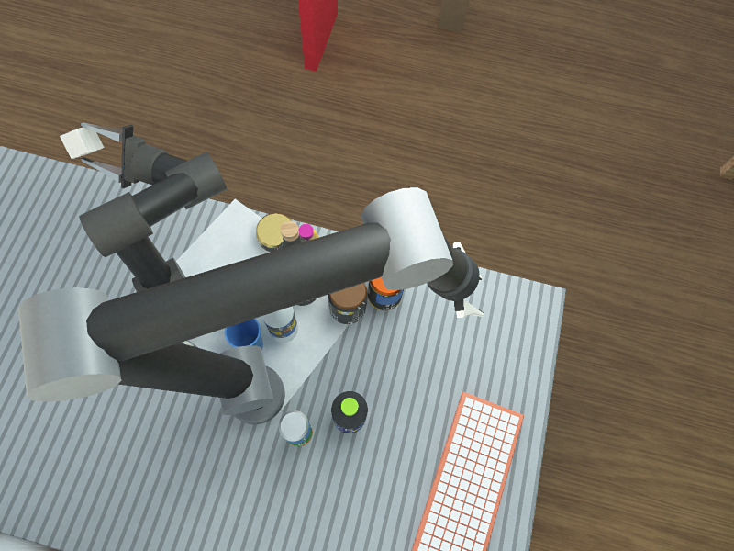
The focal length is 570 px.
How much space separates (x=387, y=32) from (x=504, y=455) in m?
1.855

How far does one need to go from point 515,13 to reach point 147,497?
2293 mm

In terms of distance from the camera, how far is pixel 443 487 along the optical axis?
42.37 inches

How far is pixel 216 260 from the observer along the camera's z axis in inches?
48.90

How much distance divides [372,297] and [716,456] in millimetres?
1359

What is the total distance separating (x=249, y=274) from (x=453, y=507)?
2.257 feet

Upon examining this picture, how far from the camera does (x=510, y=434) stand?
3.658 ft

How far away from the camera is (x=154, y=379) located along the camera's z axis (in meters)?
0.707

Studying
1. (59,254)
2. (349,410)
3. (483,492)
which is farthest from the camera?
(59,254)

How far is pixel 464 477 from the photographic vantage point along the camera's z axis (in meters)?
1.084

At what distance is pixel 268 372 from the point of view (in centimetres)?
112.4

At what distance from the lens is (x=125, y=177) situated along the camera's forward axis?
39.99 inches

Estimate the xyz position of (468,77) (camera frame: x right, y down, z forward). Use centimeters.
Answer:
(40.9, -79.8, 228.3)

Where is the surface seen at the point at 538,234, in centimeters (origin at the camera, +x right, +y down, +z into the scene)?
(61.8, -14.7, 204.3)

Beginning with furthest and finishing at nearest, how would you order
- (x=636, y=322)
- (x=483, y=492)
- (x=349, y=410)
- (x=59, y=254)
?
(x=636, y=322)
(x=59, y=254)
(x=483, y=492)
(x=349, y=410)

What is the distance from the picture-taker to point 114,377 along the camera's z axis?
0.595 metres

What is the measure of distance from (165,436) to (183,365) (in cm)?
43.4

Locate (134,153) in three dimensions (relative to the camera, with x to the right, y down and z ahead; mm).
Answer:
(-402, -210, 977)

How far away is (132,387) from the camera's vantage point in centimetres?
113.9

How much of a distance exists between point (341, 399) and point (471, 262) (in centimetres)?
38.7

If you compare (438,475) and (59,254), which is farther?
(59,254)

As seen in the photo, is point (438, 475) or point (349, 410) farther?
point (438, 475)
